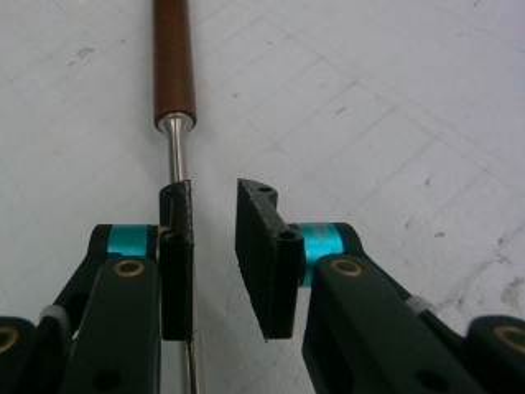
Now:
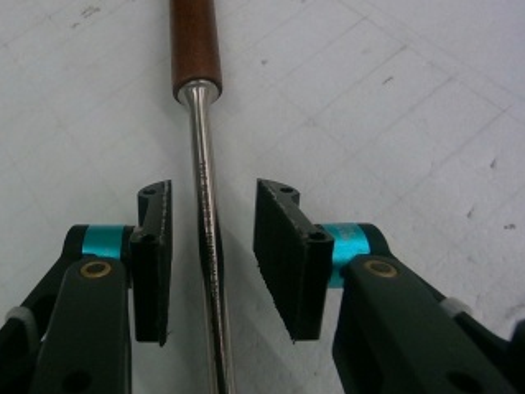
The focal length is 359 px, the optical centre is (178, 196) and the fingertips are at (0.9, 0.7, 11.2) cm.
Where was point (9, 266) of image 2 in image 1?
[10, 274]
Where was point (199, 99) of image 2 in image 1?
[176, 129]
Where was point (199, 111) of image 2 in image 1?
[176, 139]
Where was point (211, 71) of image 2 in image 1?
[186, 105]
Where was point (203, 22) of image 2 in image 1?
[180, 63]
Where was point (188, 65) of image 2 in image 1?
[167, 100]
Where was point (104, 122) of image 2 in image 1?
[96, 149]
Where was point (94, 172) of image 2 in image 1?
[86, 192]
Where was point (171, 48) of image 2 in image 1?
[154, 85]
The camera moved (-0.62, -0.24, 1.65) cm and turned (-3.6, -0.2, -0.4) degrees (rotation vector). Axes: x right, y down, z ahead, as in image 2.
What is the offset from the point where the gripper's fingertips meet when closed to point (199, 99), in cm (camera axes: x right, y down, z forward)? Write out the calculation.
Same point in image 1: (176, 129)
Lens distortion: small
Without the rotation = (176, 129) rotated by (3.6, 0.2, 0.4) degrees = (178, 105)
Parallax in x = 178 − 199 = -21 px
Pixels from centre = 178 − 178 = 0 px
Depth = (focal length × move right − pixels from centre × move ahead) ÷ parallax = (359 × (-0.62) − 0 × 1.65) ÷ (-21) = (-222.58 − 0) ÷ (-21) = -222.58 ÷ (-21) = 10.6 cm
Right of the camera = (x − centre x) × depth ÷ focal length = (199 − 178) × 10.6 ÷ 359 = 0.6 cm
Down from the camera = (y − centre y) × depth ÷ focal length = (99 − 196) × 10.6 ÷ 359 = -2.9 cm
From the fingertips = (right, down, depth) − fingertips = (0.6, -2.9, 10.6) − (0.9, 0.7, 11.2) = (-0.3, -3.6, -0.6) cm
Between the fingers? no
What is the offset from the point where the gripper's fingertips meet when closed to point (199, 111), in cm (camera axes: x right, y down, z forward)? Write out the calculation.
Same point in image 1: (176, 139)
Lens distortion: small
Without the rotation = (176, 139) rotated by (3.6, 0.2, 0.4) degrees = (178, 116)
Parallax in x = 178 − 199 = -21 px
Pixels from centre = 178 − 178 = 0 px
Depth = (focal length × move right − pixels from centre × move ahead) ÷ parallax = (359 × (-0.62) − 0 × 1.65) ÷ (-21) = (-222.58 − 0) ÷ (-21) = -222.58 ÷ (-21) = 10.6 cm
Right of the camera = (x − centre x) × depth ÷ focal length = (199 − 178) × 10.6 ÷ 359 = 0.6 cm
Down from the camera = (y − centre y) × depth ÷ focal length = (111 − 196) × 10.6 ÷ 359 = -2.5 cm
From the fingertips = (right, down, depth) − fingertips = (0.6, -2.5, 10.6) − (0.9, 0.7, 11.2) = (-0.3, -3.2, -0.6) cm
Between the fingers? no
